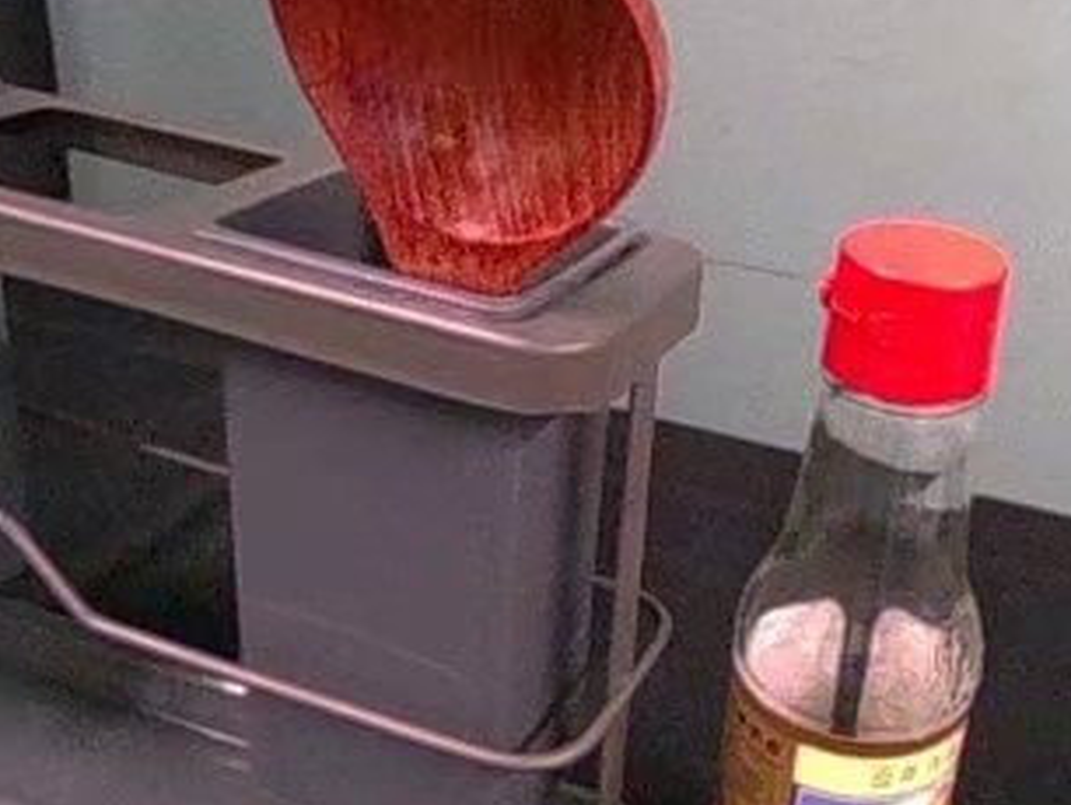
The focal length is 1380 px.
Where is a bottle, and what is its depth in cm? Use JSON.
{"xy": [855, 684], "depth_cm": 24.4}
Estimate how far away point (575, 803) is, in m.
0.314
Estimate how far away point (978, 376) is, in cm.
22.6
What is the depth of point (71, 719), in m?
0.336
